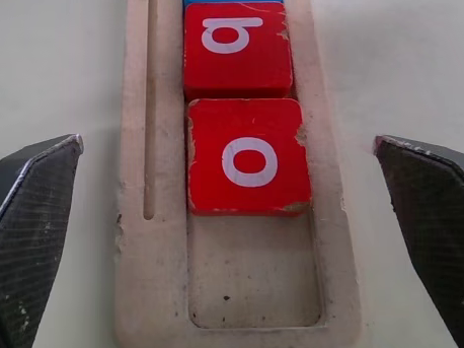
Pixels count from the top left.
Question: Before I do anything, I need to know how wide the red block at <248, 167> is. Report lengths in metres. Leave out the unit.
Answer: 0.030

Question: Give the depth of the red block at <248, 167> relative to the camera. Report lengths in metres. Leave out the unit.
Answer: 0.101

